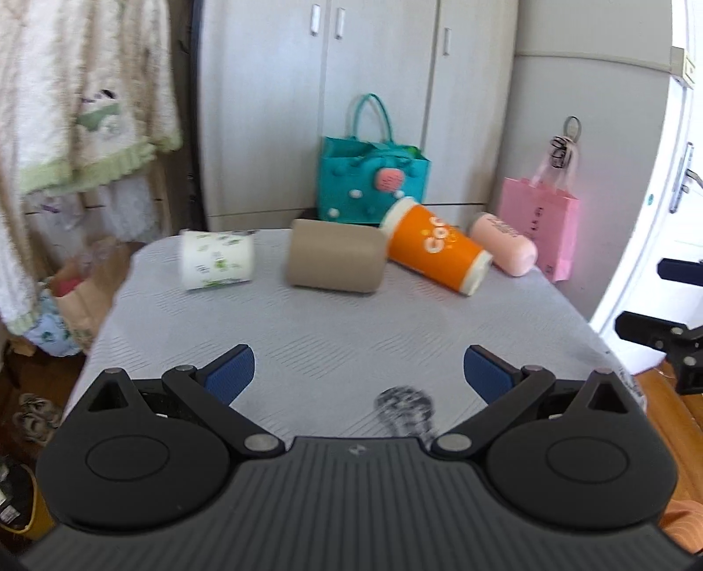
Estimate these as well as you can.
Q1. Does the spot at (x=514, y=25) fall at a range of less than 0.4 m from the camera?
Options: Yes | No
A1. No

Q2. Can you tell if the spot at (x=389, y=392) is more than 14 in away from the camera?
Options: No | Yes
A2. No

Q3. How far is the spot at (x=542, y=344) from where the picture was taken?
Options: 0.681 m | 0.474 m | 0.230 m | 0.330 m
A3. 0.330 m

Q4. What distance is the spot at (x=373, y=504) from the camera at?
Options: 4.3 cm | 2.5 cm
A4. 4.3 cm

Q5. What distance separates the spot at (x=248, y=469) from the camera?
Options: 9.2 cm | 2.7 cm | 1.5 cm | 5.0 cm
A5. 5.0 cm

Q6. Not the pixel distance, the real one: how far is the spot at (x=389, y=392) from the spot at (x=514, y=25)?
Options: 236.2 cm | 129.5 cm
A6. 129.5 cm

